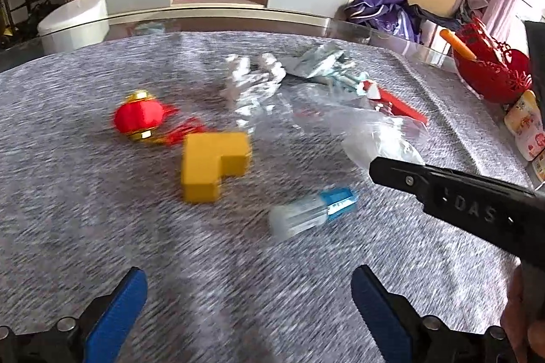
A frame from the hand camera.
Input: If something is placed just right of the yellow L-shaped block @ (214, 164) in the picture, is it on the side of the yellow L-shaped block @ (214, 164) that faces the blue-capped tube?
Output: yes
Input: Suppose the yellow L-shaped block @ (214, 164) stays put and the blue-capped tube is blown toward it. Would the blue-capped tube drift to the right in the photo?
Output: no
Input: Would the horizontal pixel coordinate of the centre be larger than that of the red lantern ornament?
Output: yes
